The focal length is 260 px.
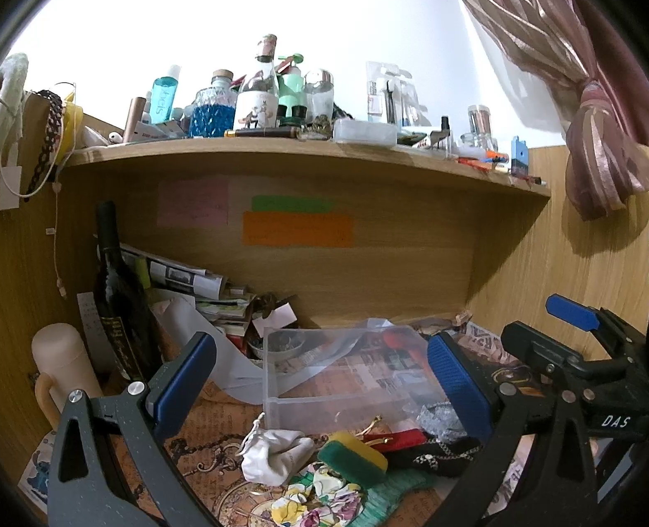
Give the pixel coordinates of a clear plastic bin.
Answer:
(343, 367)

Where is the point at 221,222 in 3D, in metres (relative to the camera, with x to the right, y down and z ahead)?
(-0.191, -0.075, 0.440)

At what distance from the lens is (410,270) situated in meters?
0.530

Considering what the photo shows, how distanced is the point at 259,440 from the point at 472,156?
454 mm

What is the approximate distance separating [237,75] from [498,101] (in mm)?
604

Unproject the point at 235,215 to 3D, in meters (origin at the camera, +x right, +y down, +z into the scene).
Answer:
(-0.163, -0.088, 0.443)

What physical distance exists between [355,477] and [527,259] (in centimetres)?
47.0

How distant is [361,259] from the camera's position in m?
0.505

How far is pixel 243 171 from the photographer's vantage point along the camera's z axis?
0.397m

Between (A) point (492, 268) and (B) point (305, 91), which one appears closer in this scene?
(B) point (305, 91)

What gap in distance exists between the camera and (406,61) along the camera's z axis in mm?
431

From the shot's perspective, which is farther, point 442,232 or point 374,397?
point 442,232

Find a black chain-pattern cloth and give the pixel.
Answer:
(438, 456)

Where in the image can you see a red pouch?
(398,439)

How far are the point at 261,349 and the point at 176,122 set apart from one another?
361mm

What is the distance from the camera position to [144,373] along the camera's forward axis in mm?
241

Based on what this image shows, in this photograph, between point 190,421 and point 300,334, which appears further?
point 300,334

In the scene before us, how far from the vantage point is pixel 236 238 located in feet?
1.483

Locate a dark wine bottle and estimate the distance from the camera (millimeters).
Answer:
(119, 309), 219 millimeters

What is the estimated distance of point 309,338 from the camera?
0.409 meters

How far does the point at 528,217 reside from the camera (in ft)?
1.215

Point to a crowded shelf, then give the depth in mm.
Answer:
(305,156), 252 mm

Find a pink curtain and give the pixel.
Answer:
[591, 119]
